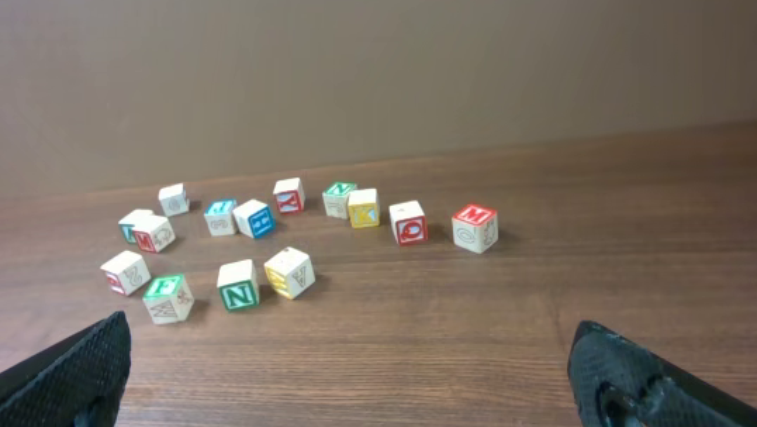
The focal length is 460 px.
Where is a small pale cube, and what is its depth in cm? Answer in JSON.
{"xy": [237, 276], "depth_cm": 39.1}
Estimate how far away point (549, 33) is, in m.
0.529
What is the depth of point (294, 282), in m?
0.394
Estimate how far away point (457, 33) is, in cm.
54.3
